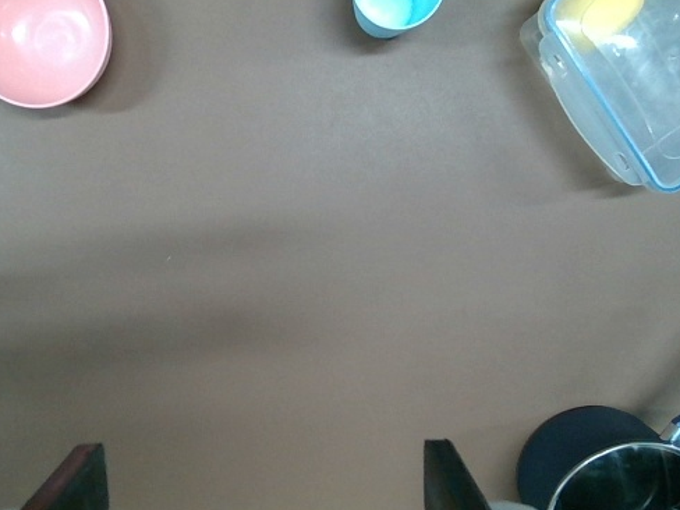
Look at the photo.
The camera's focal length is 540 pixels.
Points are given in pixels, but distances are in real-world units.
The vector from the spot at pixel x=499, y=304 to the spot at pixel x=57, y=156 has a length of 47 cm.
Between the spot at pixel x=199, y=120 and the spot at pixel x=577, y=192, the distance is 38 cm.
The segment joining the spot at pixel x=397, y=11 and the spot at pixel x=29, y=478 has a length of 62 cm.
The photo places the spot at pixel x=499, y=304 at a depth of 56 cm.
